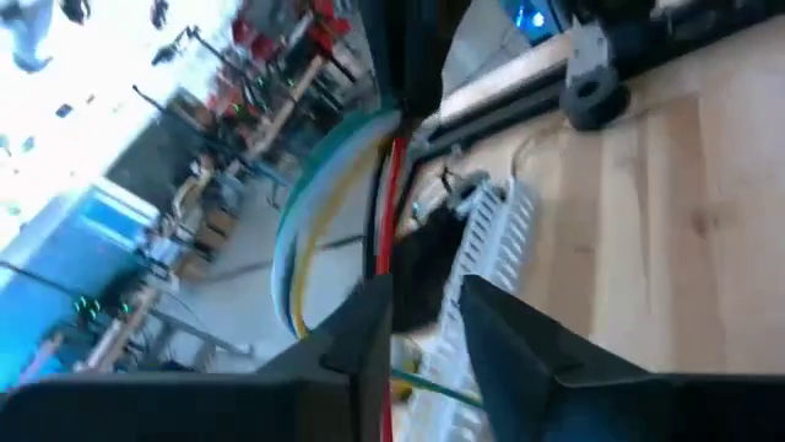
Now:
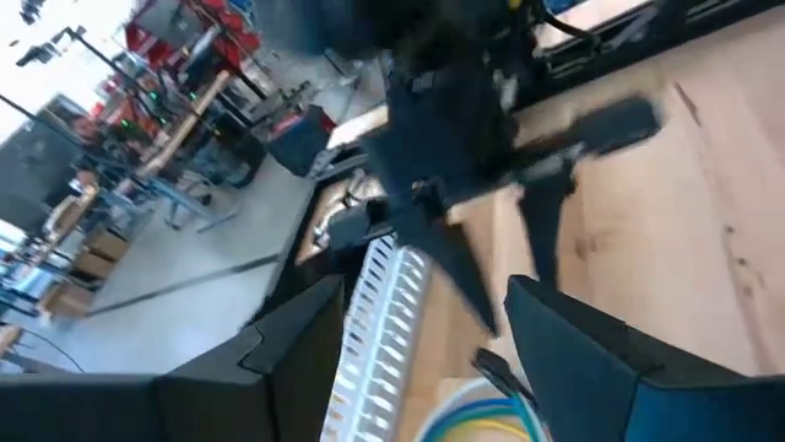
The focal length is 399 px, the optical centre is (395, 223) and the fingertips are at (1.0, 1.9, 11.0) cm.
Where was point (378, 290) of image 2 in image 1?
[477, 261]
